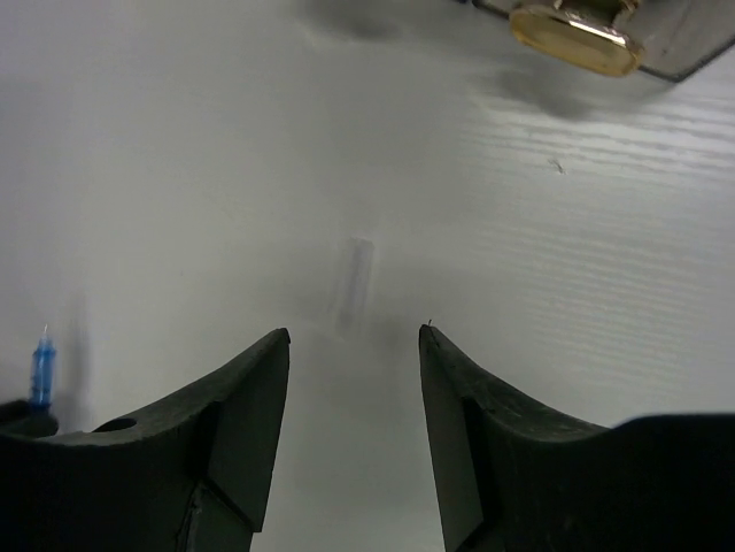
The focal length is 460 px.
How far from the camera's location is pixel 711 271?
0.160m

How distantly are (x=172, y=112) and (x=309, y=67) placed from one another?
68 mm

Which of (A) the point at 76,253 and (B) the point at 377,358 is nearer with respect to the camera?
(B) the point at 377,358

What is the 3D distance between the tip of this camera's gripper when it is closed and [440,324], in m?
0.051

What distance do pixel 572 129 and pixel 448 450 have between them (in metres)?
0.130

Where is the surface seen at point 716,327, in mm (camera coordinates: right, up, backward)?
(125, -17, -162)

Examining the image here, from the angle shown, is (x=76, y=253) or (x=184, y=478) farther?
(x=76, y=253)

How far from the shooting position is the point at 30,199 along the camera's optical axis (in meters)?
0.229

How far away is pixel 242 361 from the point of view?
4.41 inches

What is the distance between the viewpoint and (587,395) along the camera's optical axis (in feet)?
0.576

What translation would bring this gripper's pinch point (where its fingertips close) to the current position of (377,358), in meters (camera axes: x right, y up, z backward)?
(0.008, -0.015, -0.045)

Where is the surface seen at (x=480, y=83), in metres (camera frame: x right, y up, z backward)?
(0.042, 0.075, -0.172)

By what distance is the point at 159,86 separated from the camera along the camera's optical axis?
204 mm

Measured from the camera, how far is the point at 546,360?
178 millimetres

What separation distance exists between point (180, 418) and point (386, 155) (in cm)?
13.5

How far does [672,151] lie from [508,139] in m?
0.057

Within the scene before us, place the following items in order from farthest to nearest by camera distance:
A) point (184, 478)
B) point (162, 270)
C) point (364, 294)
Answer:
point (162, 270)
point (364, 294)
point (184, 478)

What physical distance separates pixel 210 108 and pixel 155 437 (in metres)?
0.172

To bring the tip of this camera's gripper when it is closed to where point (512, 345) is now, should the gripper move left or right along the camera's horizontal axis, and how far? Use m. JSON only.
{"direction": "right", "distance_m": 0.062}

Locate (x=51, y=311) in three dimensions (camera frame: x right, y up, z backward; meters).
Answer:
(-0.166, -0.017, -0.234)

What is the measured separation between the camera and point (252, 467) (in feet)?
0.332

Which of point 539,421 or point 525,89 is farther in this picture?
point 525,89

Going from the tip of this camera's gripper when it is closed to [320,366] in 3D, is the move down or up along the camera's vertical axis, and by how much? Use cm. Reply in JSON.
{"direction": "down", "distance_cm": 1.9}

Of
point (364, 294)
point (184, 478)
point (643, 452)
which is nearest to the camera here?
point (643, 452)

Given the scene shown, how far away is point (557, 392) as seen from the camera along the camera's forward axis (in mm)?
178

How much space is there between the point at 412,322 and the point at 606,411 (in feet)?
0.270

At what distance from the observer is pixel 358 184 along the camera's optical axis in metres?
0.188
